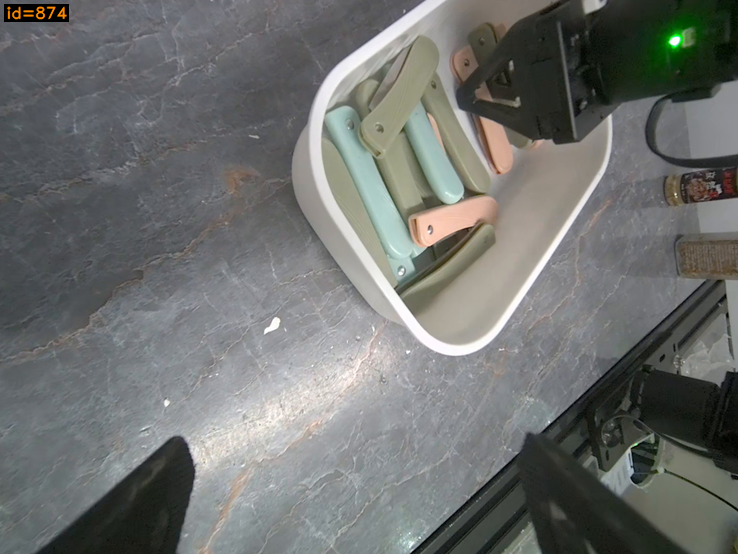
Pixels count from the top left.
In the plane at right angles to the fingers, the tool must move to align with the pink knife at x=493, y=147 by 0.12 metres right and 0.03 metres up.
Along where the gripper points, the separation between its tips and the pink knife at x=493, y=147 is 0.24 metres.
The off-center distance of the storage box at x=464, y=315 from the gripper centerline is 0.07 metres right.
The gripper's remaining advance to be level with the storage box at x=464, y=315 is 0.12 metres.
